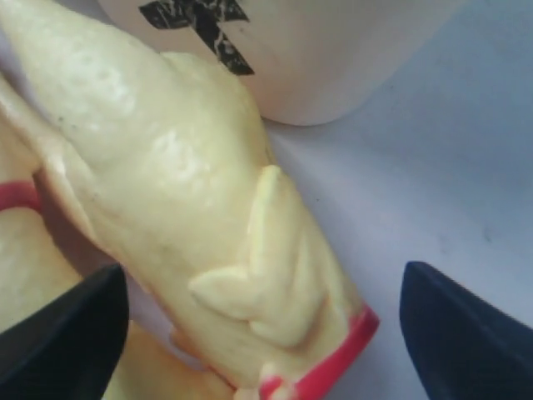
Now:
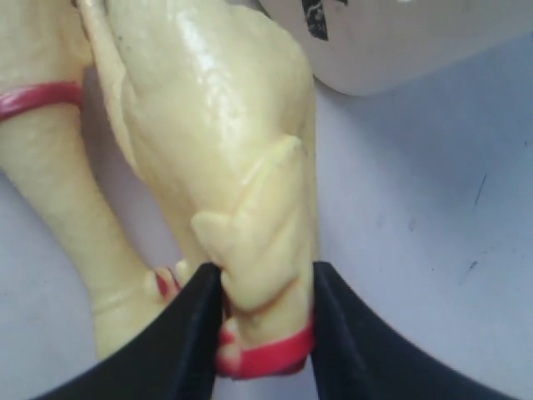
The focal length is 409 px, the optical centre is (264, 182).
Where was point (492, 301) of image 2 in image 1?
out of view
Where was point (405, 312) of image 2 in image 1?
hidden
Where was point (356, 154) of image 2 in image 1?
[369, 169]
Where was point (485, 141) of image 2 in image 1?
[523, 88]
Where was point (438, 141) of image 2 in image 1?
[465, 111]
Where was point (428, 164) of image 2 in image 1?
[465, 144]
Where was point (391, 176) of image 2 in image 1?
[423, 178]
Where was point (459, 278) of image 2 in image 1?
out of view
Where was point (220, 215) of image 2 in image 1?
moved
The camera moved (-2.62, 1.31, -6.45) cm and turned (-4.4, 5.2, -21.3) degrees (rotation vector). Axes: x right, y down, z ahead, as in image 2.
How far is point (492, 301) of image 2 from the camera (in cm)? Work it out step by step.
Match in image 1: out of view, so can't triangulate
Estimated depth ≈ 30.6 cm
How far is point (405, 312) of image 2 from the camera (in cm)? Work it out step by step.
Match in image 1: hidden, so can't triangulate
Estimated depth ≈ 27.9 cm
